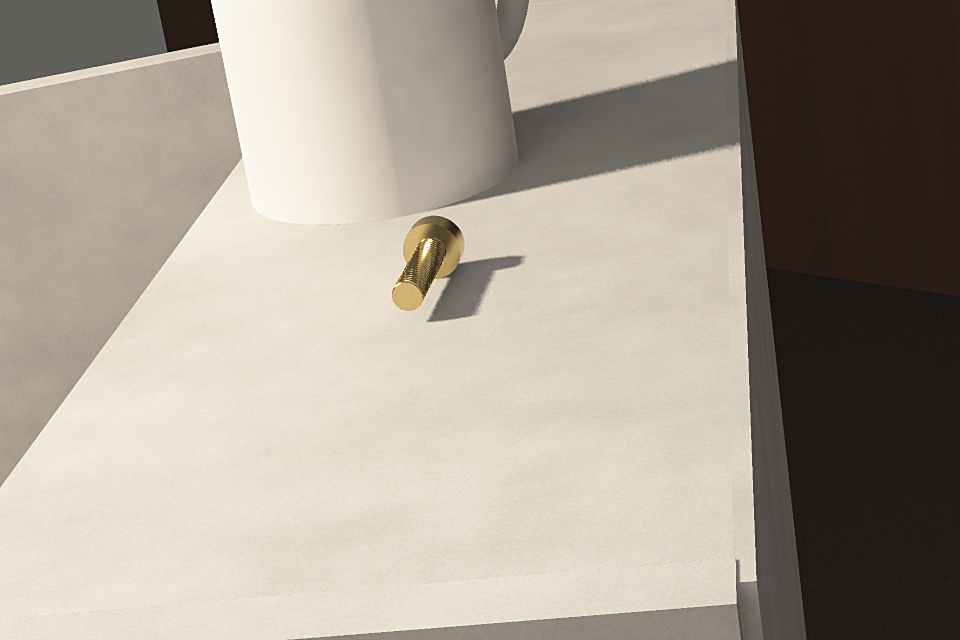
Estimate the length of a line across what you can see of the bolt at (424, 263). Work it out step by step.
True size ~ 1.2 cm
Endpoints: (403, 253), (446, 275)
Size in the image = sqrt((446 - 403)**2 + (275 - 253)**2) = 48 px
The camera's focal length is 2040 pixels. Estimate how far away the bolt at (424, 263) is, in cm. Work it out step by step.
Distance = focal length * true size / size in the image = 2040 * 1.2 / 48 = 51.0 cm
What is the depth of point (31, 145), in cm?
83.1
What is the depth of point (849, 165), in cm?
445.7
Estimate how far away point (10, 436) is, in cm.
86.8
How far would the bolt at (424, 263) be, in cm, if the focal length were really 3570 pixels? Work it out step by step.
Distance = focal length * true size / size in the image = 3570 * 1.2 / 48 = 89.2 cm
